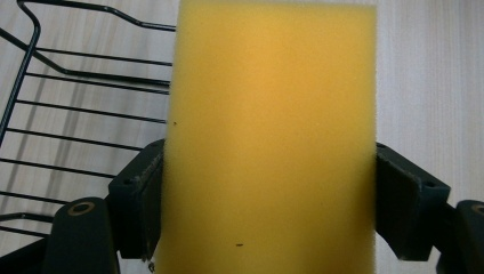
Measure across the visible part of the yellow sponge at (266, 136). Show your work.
True span: about 6.7 cm
Opposite edges: (167, 136), (374, 138)
Apparent span = sqrt((374 - 167)^2 + (138 - 136)^2) = 207 px
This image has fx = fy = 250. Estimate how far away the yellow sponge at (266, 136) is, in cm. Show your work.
Depth = focal length * true span / apparent span = 250 * 6.7 / 207 = 8.1 cm
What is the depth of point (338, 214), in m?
0.076
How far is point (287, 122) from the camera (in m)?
0.076
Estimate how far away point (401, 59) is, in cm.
18.3
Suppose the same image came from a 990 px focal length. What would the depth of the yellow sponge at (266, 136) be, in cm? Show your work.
Depth = focal length * true span / apparent span = 990 * 6.7 / 207 = 32.0 cm
